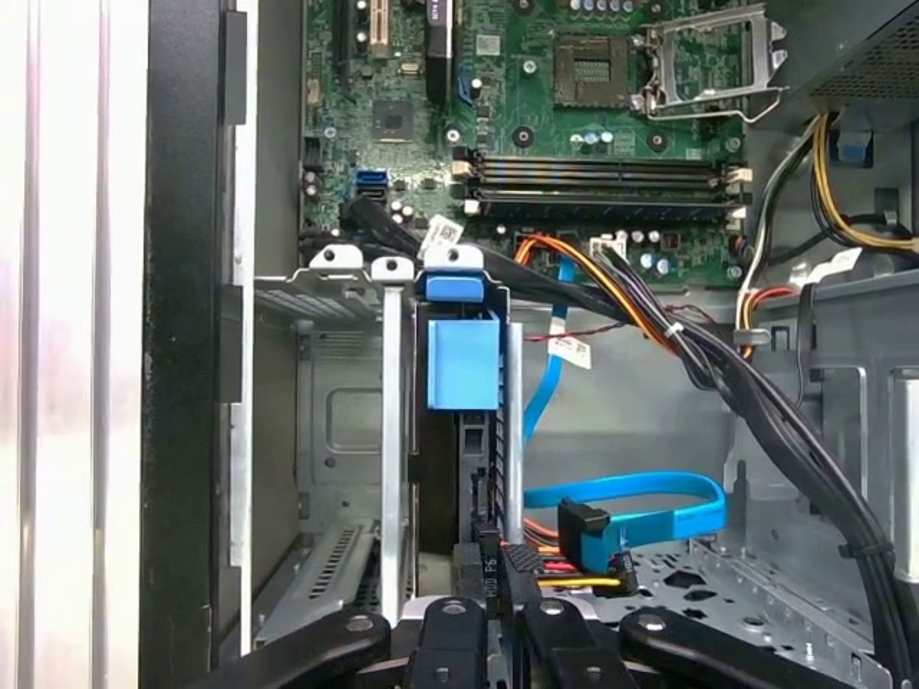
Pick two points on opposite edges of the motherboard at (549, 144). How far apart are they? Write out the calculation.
Physical size ~ 24.1 cm
Edges: (303, 144), (743, 144)
Size in the image = 743 - 303 = 440 px
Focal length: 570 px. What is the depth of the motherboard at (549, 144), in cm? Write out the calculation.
Depth = focal length * physical size / size in the image = 570 * 24.1 / 440 = 31.2 cm
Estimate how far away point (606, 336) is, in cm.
32.9
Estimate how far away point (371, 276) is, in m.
0.168
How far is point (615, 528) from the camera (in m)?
0.169
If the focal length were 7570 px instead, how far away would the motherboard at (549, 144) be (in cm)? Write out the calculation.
Depth = focal length * physical size / size in the image = 7570 * 24.1 / 440 = 414.6 cm
